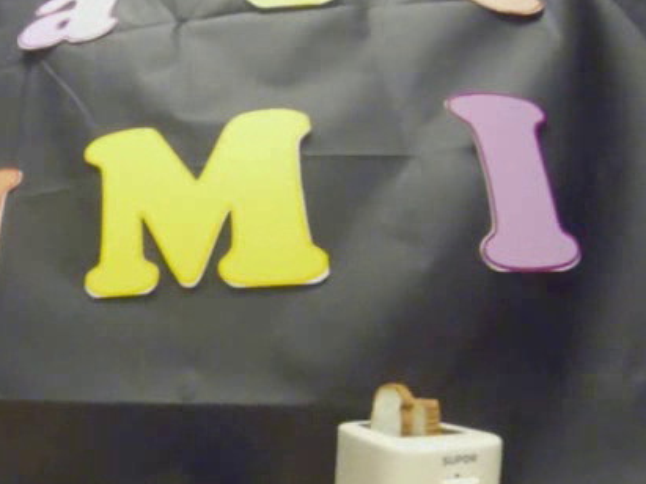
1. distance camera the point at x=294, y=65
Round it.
0.83 metres.
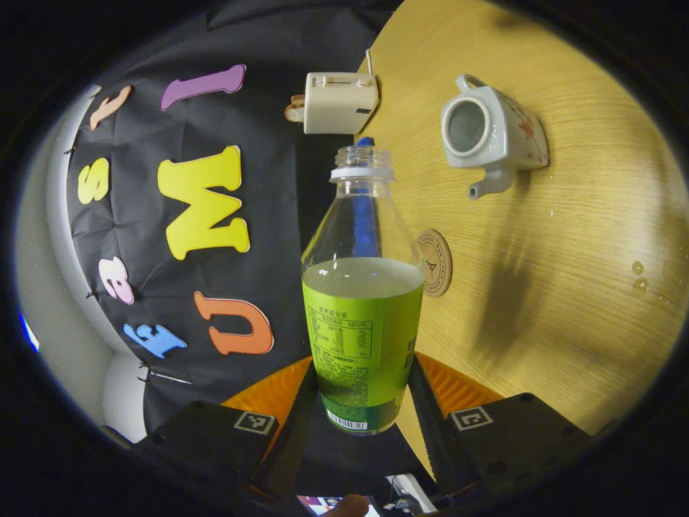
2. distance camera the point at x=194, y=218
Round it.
0.57 metres.
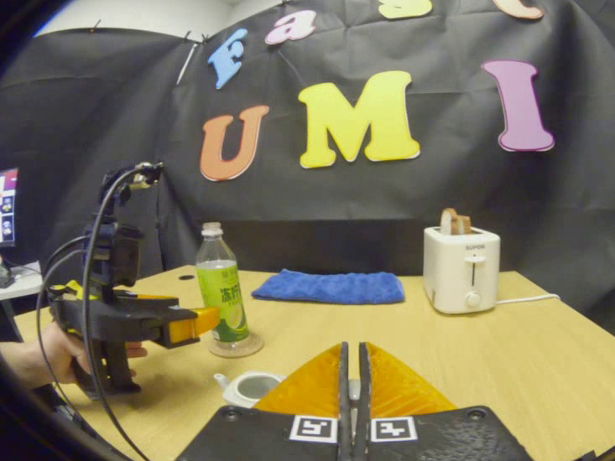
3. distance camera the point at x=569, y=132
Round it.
0.38 metres.
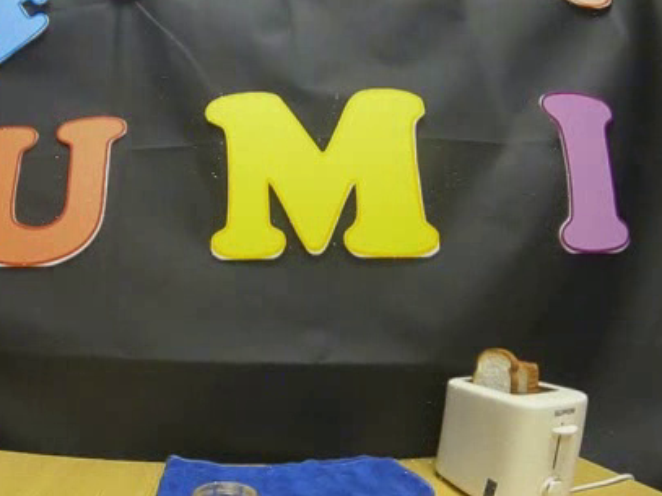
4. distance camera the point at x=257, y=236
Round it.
0.73 metres.
